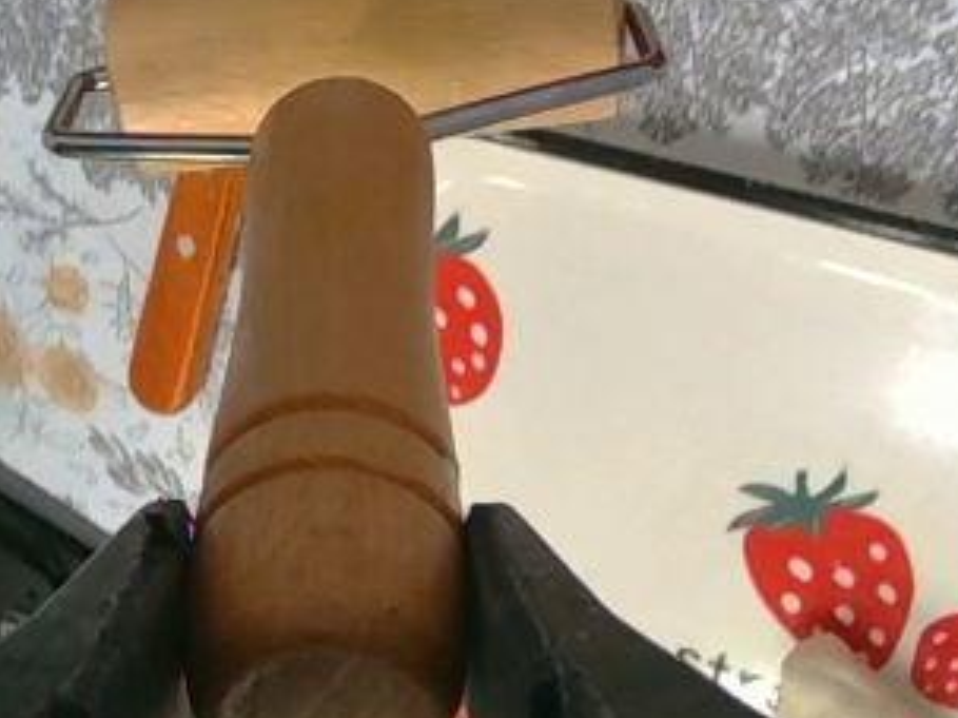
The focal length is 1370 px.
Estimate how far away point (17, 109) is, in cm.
47.9
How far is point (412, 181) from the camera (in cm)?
19.0
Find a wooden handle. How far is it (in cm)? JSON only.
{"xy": [327, 555], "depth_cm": 12.9}
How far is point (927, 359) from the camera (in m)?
0.344
